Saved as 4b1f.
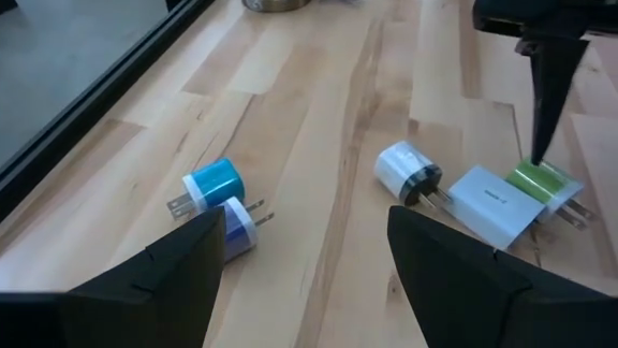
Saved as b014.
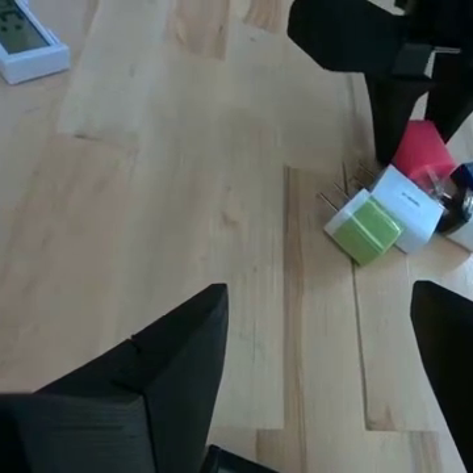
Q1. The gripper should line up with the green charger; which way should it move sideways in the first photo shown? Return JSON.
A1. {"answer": "right"}

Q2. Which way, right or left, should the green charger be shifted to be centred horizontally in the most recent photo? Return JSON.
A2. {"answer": "left"}

